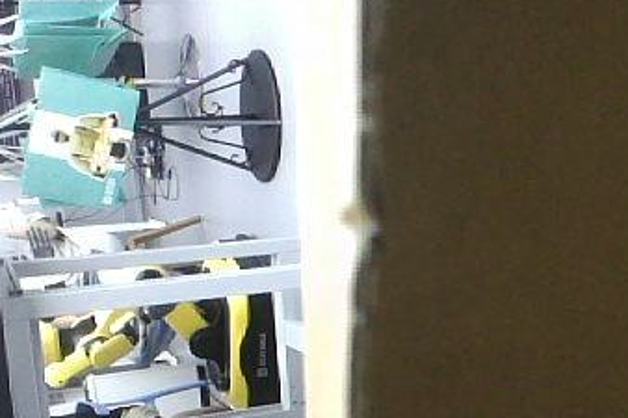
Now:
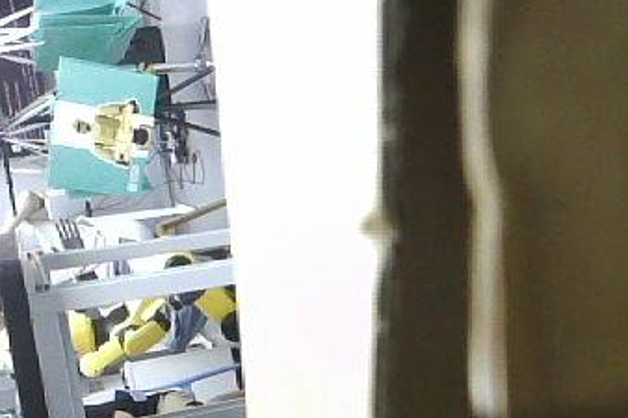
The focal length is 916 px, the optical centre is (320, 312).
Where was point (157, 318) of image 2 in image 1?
[125, 331]
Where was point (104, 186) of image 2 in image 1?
[79, 197]
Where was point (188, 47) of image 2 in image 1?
[169, 63]
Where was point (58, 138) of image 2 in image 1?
[35, 147]
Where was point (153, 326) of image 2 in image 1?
[121, 338]
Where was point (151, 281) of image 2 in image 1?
[122, 292]
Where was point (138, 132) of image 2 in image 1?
[116, 146]
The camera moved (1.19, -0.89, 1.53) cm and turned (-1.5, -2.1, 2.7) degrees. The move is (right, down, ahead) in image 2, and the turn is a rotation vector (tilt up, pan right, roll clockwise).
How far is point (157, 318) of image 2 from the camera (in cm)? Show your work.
Match in image 1: (125, 331)
Lens distortion: small
With the camera's turn undone = (125, 331) rotated by (1.5, 2.1, -2.7) degrees = (160, 315)
Shift in x = 160 − 157 = 3 px, too small to triangulate
Estimated depth ≈ 374.9 cm
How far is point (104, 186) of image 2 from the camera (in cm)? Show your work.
Match in image 1: (79, 197)
Lens distortion: small
With the camera's turn undone = (79, 197) rotated by (1.5, 2.1, -2.7) degrees = (108, 184)
Shift in x = 108 − 104 = 4 px, too small to triangulate
Estimated depth ≈ 360.7 cm
